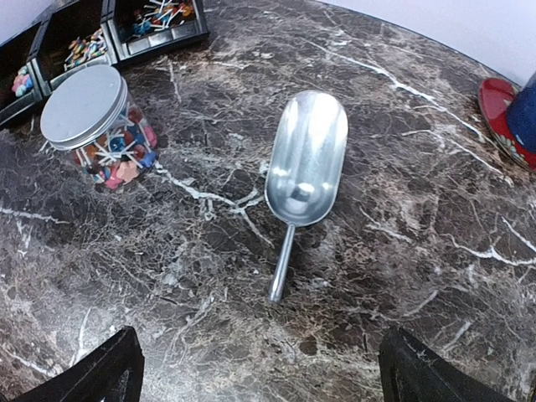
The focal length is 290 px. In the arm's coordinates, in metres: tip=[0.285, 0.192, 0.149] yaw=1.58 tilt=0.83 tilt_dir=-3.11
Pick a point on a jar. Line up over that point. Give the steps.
Jar: at (92, 119)
Spot straight below the gripper: (265, 327)
Gap right in the picture ≈ -0.130 m
Gap up in the picture ≈ 0.142 m
Picture right, in the arm's axes = (cos(yaw), sin(yaw)) = (cos(1.58), sin(1.58)) = (-0.009, 1.000)
Picture up, in the arm's axes = (-sin(yaw), cos(yaw)) = (-1.000, -0.009)
Move = gap right * picture right + gap up * picture up = -0.130 * (-0.009, 1.000) + 0.142 * (-1.000, -0.009) = (-0.141, -0.131) m
Target = tip + move = (0.285, 0.192) + (-0.141, -0.131) = (0.144, 0.061) m
Distance to move = sqrt((-0.141)^2 + (-0.131)^2) = 0.192 m
Lined up before the move (within 0.02 m)? 0.192 >= 0.02, so no
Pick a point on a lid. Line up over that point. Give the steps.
Lid: at (86, 104)
Spot straight below the gripper: (265, 327)
Gap right in the picture ≈ -0.143 m
Gap up in the picture ≈ 0.159 m
Picture right, in the arm's axes = (cos(yaw), sin(yaw)) = (cos(1.58), sin(1.58)) = (-0.009, 1.000)
Picture up, in the arm's axes = (-sin(yaw), cos(yaw)) = (-1.000, -0.009)
Move = gap right * picture right + gap up * picture up = -0.143 * (-0.009, 1.000) + 0.159 * (-1.000, -0.009) = (-0.158, -0.144) m
Target = tip + move = (0.285, 0.192) + (-0.158, -0.144) = (0.127, 0.048) m
Distance to move = sqrt((-0.158)^2 + (-0.144)^2) = 0.214 m
Lined up before the move (within 0.02 m)? 0.214 >= 0.02, so no
